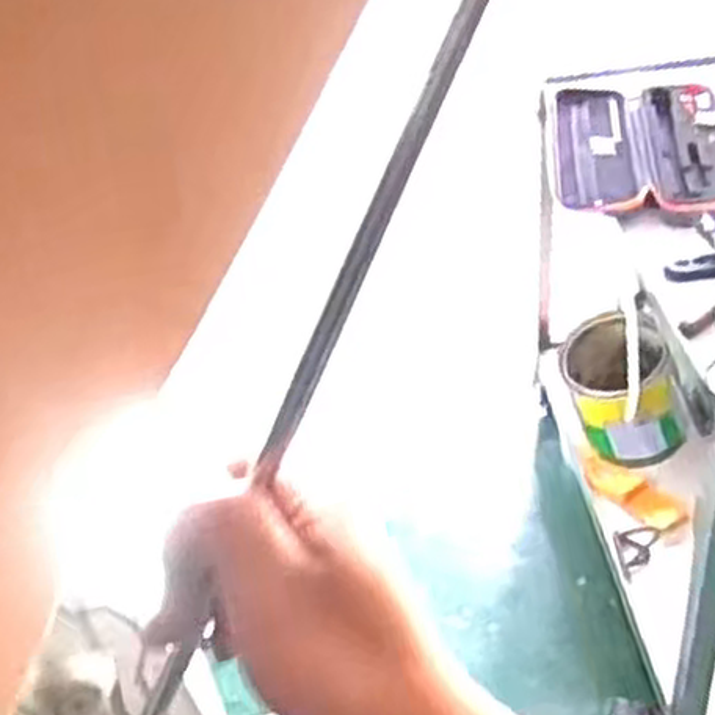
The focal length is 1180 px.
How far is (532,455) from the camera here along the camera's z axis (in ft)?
7.149

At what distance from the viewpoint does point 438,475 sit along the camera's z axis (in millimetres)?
2042

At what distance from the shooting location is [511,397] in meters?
2.218

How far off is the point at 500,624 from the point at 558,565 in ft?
0.486

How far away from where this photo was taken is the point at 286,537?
1.335 feet

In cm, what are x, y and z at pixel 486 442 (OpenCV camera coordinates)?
(23.8, 15.7, 215.6)

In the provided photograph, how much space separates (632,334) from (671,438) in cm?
15.9

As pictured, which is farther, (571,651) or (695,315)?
(571,651)

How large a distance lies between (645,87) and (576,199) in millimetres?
310

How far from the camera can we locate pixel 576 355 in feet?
5.265

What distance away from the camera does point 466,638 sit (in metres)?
1.910

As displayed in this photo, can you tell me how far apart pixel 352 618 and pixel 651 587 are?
148.6cm

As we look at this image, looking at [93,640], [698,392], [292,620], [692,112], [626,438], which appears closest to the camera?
[292,620]

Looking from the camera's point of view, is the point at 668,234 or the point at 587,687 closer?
the point at 668,234

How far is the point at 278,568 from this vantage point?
15.48 inches

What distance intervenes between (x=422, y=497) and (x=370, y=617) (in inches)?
64.00

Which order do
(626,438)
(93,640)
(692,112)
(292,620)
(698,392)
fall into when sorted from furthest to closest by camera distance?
(692,112)
(626,438)
(698,392)
(93,640)
(292,620)

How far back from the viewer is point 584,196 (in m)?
1.609

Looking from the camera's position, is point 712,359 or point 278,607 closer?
point 278,607

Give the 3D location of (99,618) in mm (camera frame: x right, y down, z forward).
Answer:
(-127, 129, 592)

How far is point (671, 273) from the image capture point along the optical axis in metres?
1.508

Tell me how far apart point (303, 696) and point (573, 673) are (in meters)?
1.495

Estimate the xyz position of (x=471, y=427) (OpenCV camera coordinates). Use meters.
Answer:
(0.208, 0.127, 2.144)
